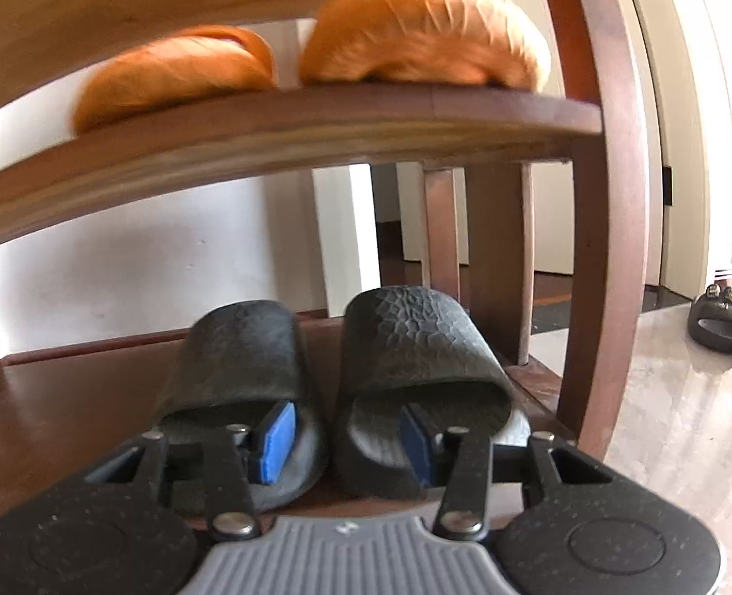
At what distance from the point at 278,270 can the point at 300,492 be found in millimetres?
383

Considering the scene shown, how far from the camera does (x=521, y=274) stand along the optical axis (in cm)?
30.0

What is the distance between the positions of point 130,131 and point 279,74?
1.322ft

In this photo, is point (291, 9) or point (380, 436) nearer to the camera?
point (380, 436)

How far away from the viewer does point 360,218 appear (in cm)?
50.3

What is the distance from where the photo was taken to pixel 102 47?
0.285 meters

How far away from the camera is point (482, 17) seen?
109 mm

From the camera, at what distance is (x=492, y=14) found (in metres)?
0.109

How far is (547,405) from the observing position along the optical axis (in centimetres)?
25.0

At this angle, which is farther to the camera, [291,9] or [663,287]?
[663,287]

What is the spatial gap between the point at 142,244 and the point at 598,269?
526 mm

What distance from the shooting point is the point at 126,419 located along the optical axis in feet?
0.874

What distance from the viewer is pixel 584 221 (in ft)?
0.616

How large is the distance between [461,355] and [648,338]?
563 millimetres

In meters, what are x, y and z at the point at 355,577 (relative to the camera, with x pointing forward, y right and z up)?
(0.043, -0.001, -0.038)

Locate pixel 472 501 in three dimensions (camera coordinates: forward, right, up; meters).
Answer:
(0.063, 0.020, -0.038)

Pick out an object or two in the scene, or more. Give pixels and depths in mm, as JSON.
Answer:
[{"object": "pale floor", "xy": [675, 436], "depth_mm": 308}]

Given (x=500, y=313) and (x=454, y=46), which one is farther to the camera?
(x=500, y=313)
